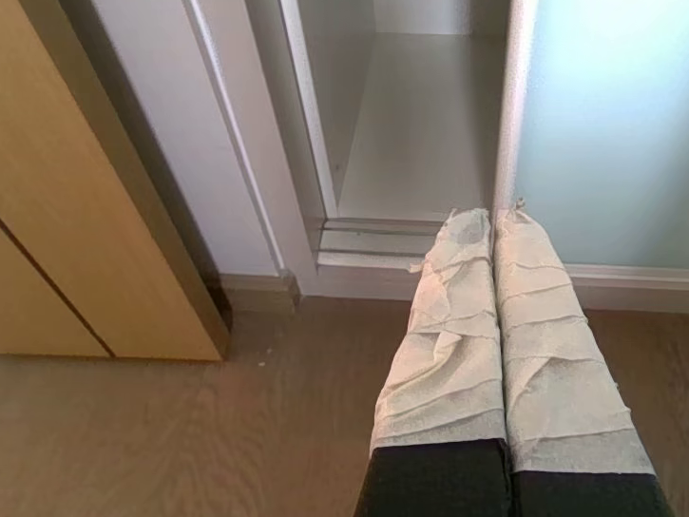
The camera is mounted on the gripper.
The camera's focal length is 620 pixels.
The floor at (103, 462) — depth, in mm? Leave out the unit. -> 791
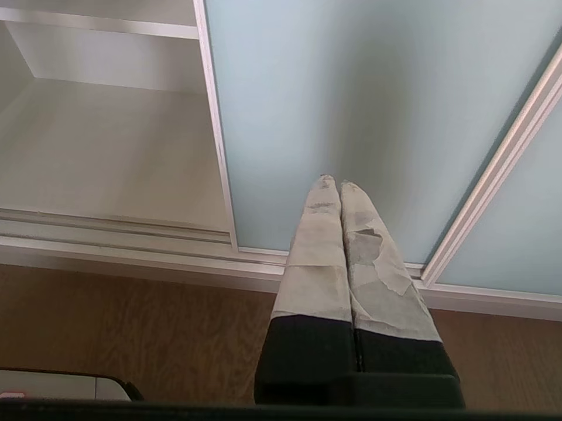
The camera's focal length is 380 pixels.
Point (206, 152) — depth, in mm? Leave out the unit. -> 961
